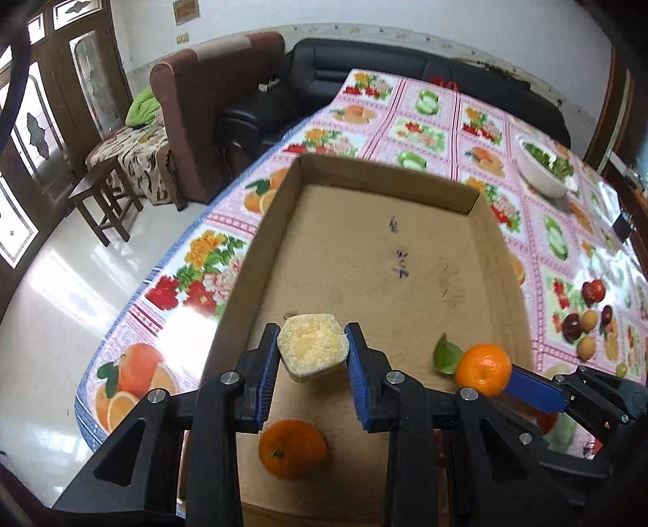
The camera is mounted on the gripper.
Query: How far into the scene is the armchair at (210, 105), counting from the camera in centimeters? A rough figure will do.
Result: 100
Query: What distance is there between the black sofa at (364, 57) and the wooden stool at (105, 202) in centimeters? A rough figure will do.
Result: 172
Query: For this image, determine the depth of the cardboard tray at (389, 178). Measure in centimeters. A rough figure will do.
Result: 24
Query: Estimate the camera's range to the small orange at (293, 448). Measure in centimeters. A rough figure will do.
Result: 10
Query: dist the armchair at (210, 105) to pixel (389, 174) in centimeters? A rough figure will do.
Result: 121
